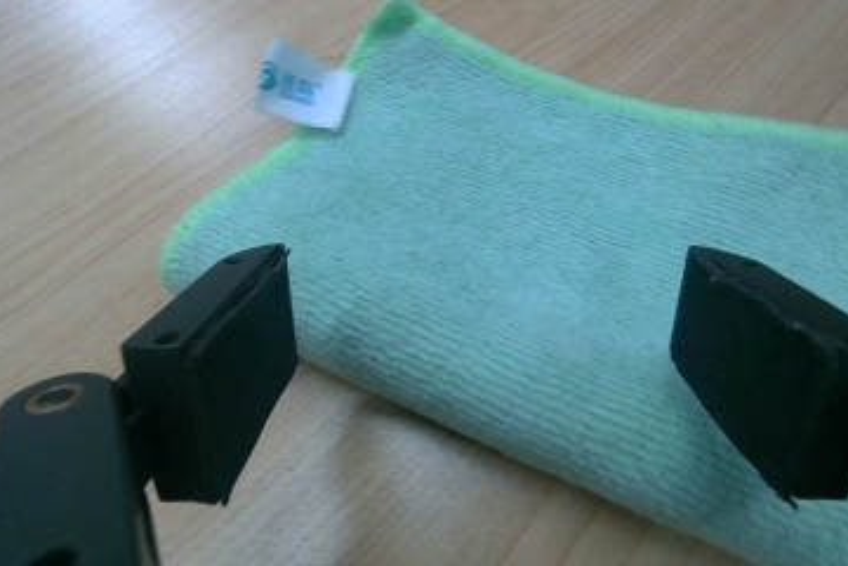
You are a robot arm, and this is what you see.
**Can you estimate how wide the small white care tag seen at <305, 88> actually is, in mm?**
27 mm.

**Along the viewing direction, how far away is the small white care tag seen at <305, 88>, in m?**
0.165 m.

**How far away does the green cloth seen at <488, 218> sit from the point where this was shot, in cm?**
14.8 cm.

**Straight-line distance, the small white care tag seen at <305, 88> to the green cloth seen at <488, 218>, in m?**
0.075 m.

